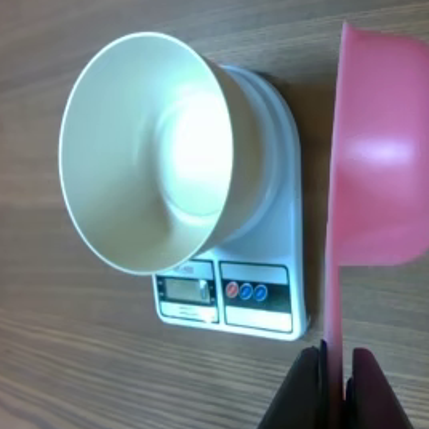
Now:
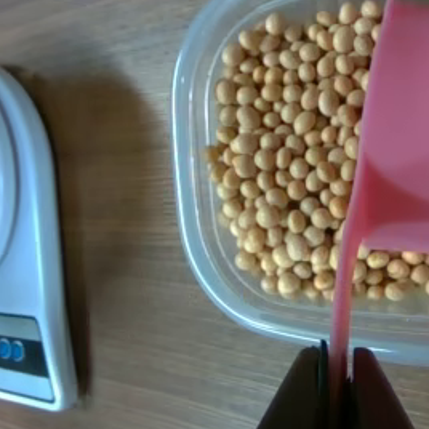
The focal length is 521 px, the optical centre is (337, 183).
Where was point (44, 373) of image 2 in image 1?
[285, 309]
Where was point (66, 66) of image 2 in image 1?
[313, 76]
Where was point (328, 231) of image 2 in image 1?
out of view
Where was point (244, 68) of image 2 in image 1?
out of view
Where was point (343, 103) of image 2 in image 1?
out of view
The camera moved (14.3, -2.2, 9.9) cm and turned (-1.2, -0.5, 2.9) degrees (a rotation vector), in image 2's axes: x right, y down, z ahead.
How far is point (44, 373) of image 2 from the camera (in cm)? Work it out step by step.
Same point in image 1: (285, 309)
Lens distortion: small
Corrected for the turn = (285, 309) rotated by (1.2, 0.5, -2.9) degrees = (296, 300)
Parallax in x = 296 - 44 = 252 px
Pixels from centre = 296 - 337 = -41 px
Depth = (focal length · move right - pixels from centre · move ahead) / parallax = (521 · 14.3 - (-41) · 9.9) / 252 = (7450.3 - (-405.9)) / 252 = 7856.2 / 252 = 31.2 cm
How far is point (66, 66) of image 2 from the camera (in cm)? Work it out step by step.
Same point in image 1: (313, 76)
Lens distortion: small
Corrected for the turn = (313, 76) rotated by (1.2, 0.5, -2.9) degrees = (312, 66)
Parallax in x = 312 - 66 = 246 px
Pixels from centre = 312 - 337 = -25 px
Depth = (focal length · move right - pixels from centre · move ahead) / parallax = (521 · 14.3 - (-25) · 9.9) / 246 = (7450.3 - (-247.5)) / 246 = 7697.8 / 246 = 31.3 cm
